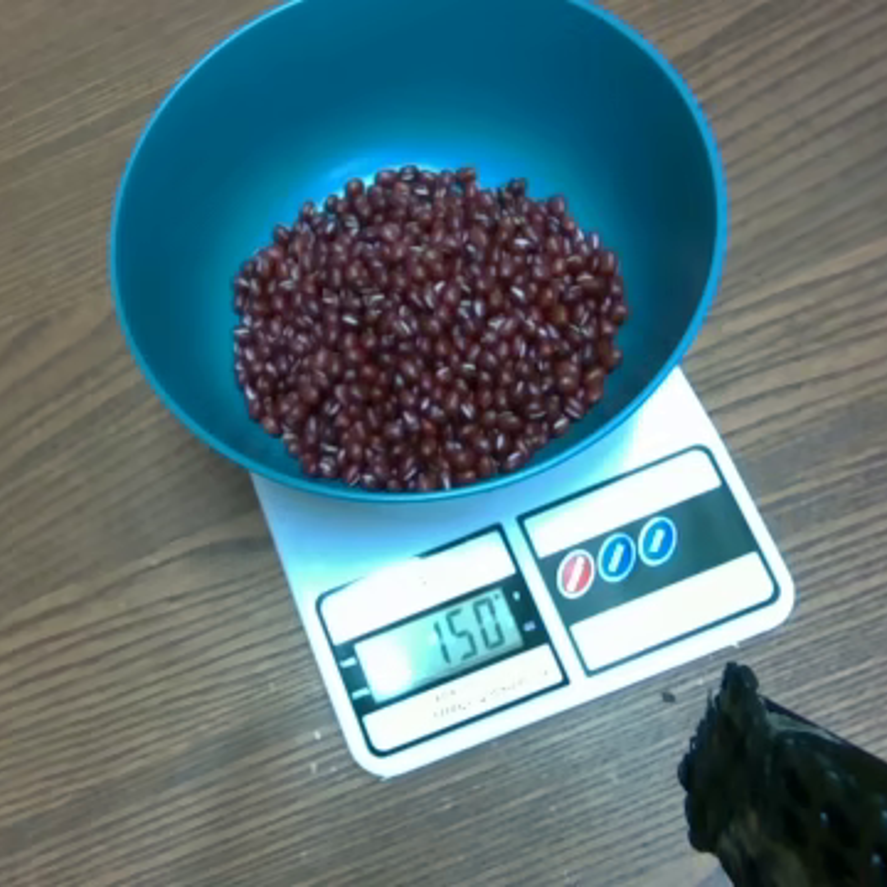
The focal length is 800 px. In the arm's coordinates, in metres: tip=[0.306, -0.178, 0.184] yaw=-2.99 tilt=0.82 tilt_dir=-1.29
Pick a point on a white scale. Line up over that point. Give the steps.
White scale: pixel (501, 602)
Going straight down, the gripper lands at: (402, 739)
Offset right in the picture ≈ 0.034 m
Offset up in the picture ≈ 0.042 m
Picture right, in the arm's axes = (cos(yaw), sin(yaw)) = (cos(-2.99), sin(-2.99)) = (-0.989, -0.151)
Picture up, in the arm's axes = (-sin(yaw), cos(yaw)) = (0.151, -0.989)
Move = offset right * picture right + offset up * picture up = 0.034 * (-0.989, -0.151) + 0.042 * (0.151, -0.989) = (-0.027, -0.047) m
Goal = tip + move = (0.306, -0.178) + (-0.027, -0.047) = (0.279, -0.225) m
Length of the move = sqrt((-0.027)^2 + (-0.047)^2) = 0.054 m
Lined up already (within 0.02 m)? 0.054 >= 0.02, so no
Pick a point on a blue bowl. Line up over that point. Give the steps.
Blue bowl: pixel (516, 87)
Going straight down, the gripper lands at: (402, 739)
Offset right in the picture ≈ 0.047 m
Offset up in the picture ≈ 0.201 m
Picture right, in the arm's axes = (cos(yaw), sin(yaw)) = (cos(-2.99), sin(-2.99)) = (-0.989, -0.151)
Picture up, in the arm's axes = (-sin(yaw), cos(yaw)) = (0.151, -0.989)
Move = offset right * picture right + offset up * picture up = 0.047 * (-0.989, -0.151) + 0.201 * (0.151, -0.989) = (-0.016, -0.206) m
Goal = tip + move = (0.306, -0.178) + (-0.016, -0.206) = (0.290, -0.384) m
Length of the move = sqrt((-0.016)^2 + (-0.206)^2) = 0.207 m
Lined up already (within 0.02 m)? 0.207 >= 0.02, so no
